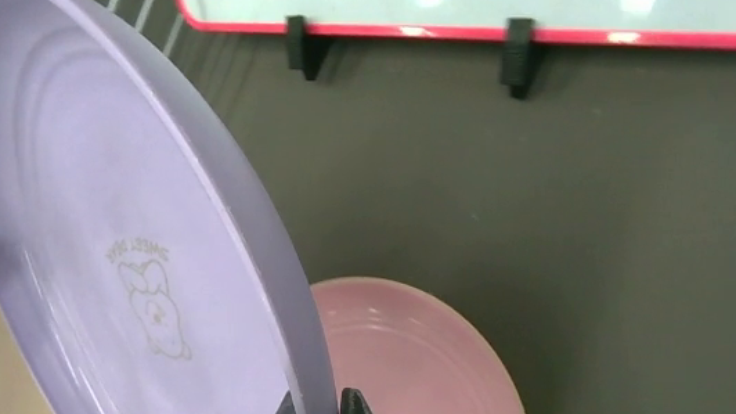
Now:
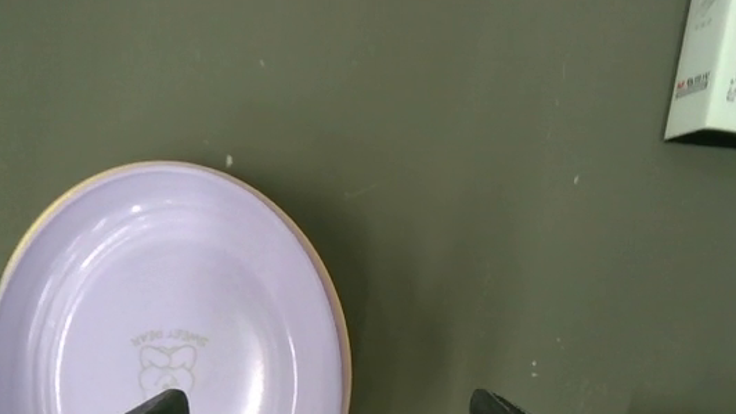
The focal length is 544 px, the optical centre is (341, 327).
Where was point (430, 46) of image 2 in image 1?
[644, 216]
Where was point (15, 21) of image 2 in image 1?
[271, 165]
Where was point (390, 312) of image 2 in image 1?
out of view
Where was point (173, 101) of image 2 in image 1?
[388, 240]
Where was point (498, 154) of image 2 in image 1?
[711, 328]
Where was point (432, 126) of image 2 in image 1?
[638, 291]
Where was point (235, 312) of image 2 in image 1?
out of view
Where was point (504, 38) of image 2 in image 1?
[726, 215]
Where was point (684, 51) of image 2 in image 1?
out of view
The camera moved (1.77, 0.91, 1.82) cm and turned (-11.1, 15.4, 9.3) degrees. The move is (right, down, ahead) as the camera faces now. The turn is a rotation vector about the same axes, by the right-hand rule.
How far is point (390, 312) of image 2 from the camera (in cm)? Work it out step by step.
Match in image 1: out of view, so can't triangulate
Depth by eye ≈ 25.9 cm
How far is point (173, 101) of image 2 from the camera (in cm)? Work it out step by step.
Match in image 1: (388, 240)
Lens distortion: small
With the camera's turn undone = (388, 240) rotated by (11.1, -15.4, -9.3) degrees = (214, 130)
Parallax in x = 214 - 173 = 41 px
Pixels from centre = 214 - 341 = -127 px
Depth = (focal length × move right - pixels from centre × move ahead) / parallax = (544 × 1.77 - (-127) × 1.82) / 41 = (962.88 - (-231.14)) / 41 = 1194.02 / 41 = 29.1 cm
